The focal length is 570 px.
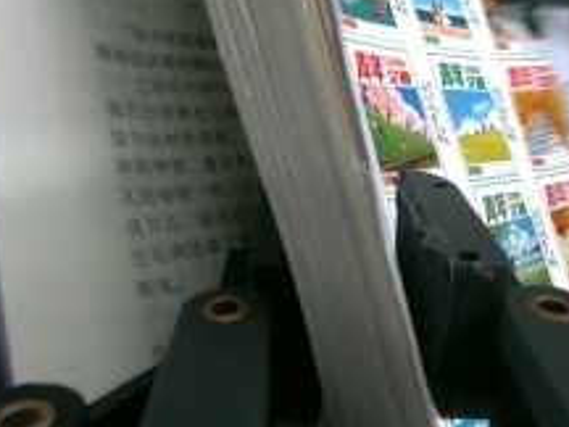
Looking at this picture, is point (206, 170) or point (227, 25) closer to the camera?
point (227, 25)

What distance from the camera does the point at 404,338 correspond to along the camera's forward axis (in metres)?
0.071

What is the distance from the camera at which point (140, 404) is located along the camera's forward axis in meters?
0.070

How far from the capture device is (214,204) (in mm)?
97

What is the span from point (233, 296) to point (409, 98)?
0.082 metres

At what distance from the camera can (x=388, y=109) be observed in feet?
0.406

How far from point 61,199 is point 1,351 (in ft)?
0.083

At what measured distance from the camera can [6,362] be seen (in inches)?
3.43

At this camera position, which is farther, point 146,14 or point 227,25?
point 146,14

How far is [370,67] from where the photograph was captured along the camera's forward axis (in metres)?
0.126

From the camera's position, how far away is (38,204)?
7.9 cm

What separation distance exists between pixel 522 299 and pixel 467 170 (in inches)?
3.46

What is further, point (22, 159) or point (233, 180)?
point (233, 180)

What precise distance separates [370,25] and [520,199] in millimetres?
74

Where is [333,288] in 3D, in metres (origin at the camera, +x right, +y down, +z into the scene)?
(0.006, 0.009, 0.072)

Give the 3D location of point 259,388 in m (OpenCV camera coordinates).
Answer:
(-0.002, 0.018, 0.060)

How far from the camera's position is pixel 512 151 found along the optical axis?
17.1 centimetres

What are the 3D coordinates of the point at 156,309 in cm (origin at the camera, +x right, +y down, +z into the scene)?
(-1.9, 1.4, 8.7)

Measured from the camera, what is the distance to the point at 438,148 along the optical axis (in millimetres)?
142

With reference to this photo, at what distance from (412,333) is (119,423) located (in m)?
0.036
